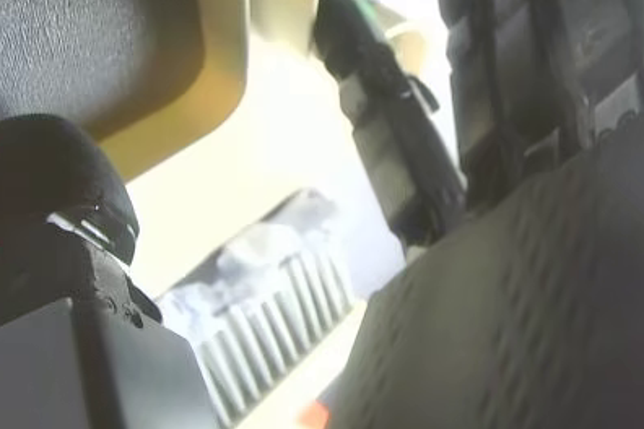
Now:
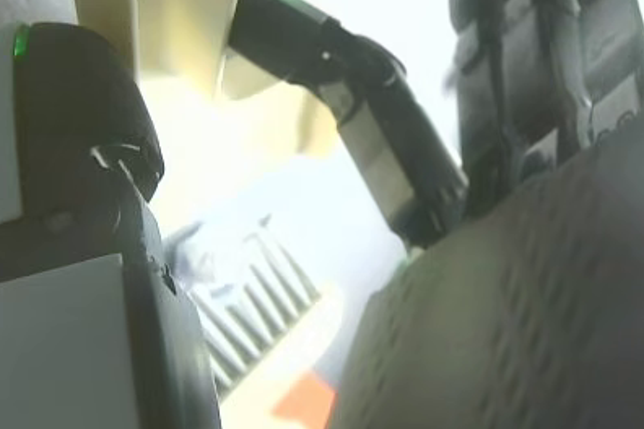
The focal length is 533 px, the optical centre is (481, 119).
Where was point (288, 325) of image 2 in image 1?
[327, 336]
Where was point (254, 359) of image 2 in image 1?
[297, 365]
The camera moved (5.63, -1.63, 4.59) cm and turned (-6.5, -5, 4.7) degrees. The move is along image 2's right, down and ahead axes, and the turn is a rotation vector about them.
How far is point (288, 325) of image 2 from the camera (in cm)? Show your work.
Same point in image 1: (327, 336)
Lens distortion: small
Without the rotation = (327, 336) rotated by (6.5, 5, -4.7) degrees = (396, 274)
Shift in x = 396 - 288 = 108 px
Pixels from centre = 396 - 481 = -85 px
Depth = (focal length * move right - pixels from centre * move ahead) / shift = (533 * 5.63 - (-85) * 4.59) / 108 = (3000.79 - (-390.15)) / 108 = 3390.94 / 108 = 31.4 cm
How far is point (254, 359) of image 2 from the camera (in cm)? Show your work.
Same point in image 1: (297, 365)
Lens distortion: small
Without the rotation = (297, 365) rotated by (6.5, 5, -4.7) degrees = (371, 302)
Shift in x = 371 - 254 = 117 px
Pixels from centre = 371 - 481 = -110 px
Depth = (focal length * move right - pixels from centre * move ahead) / shift = (533 * 5.63 - (-110) * 4.59) / 117 = (3000.79 - (-504.9)) / 117 = 3505.69 / 117 = 30.0 cm
